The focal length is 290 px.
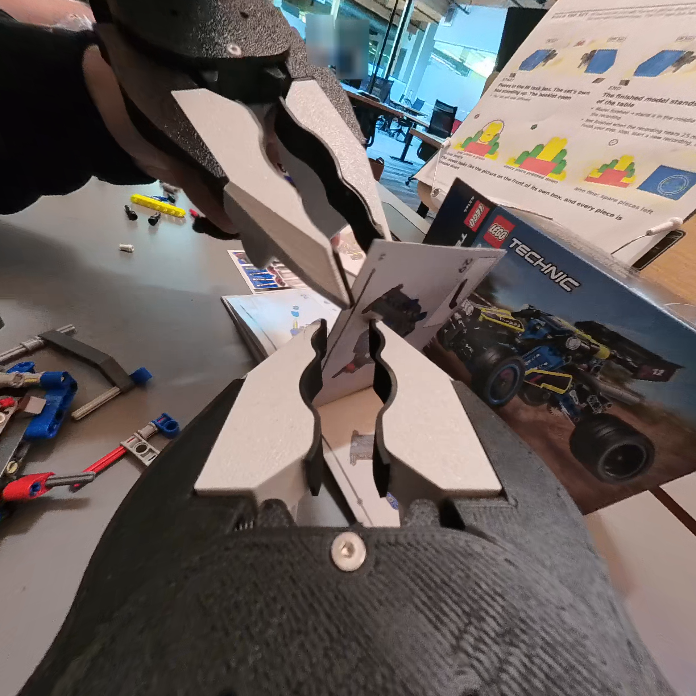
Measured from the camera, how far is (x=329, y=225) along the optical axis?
160 millimetres

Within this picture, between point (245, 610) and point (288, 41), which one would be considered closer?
point (245, 610)

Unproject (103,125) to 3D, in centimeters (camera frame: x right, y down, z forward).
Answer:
(-14.6, -13.3, 17.5)

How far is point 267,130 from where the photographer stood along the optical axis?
0.152 m

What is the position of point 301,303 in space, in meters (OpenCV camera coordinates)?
(-0.047, -0.044, 0.294)

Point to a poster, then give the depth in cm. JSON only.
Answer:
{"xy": [583, 131], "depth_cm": 29.6}

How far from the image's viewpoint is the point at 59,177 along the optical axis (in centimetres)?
19.8

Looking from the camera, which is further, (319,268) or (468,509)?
(319,268)

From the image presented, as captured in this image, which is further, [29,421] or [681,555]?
[681,555]

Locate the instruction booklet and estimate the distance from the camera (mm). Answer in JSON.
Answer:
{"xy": [279, 324], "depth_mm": 262}

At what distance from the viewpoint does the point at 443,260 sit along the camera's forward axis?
146 millimetres

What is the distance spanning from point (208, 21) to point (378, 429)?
173 millimetres

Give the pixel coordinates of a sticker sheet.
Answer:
[260, 275]

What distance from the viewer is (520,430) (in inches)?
8.24

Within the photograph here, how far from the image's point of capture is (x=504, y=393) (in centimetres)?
22.0

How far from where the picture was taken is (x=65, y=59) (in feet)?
0.520

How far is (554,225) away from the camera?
8.81 inches

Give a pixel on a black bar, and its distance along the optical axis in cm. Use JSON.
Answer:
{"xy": [83, 357], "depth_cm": 18.0}

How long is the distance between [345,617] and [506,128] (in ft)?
1.551

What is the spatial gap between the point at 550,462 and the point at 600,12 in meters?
0.480

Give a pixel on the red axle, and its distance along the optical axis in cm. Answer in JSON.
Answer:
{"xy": [104, 460], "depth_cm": 14.4}

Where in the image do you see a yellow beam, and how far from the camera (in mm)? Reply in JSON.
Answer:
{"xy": [158, 201], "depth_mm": 330}

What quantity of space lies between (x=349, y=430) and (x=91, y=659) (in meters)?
0.173
